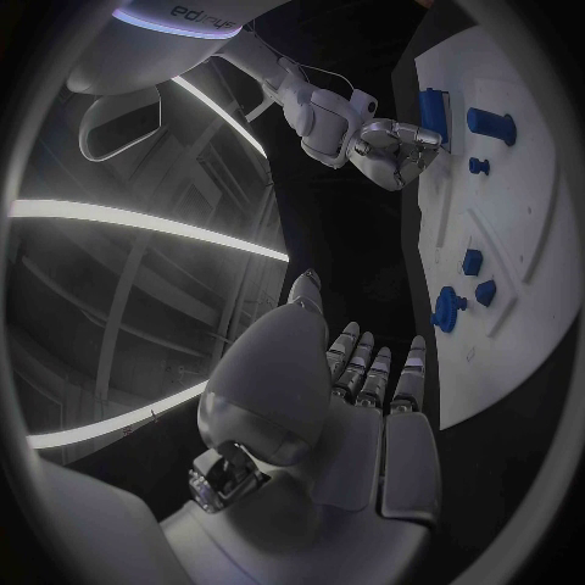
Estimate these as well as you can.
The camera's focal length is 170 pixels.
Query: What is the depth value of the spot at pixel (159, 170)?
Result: About 171.0 cm
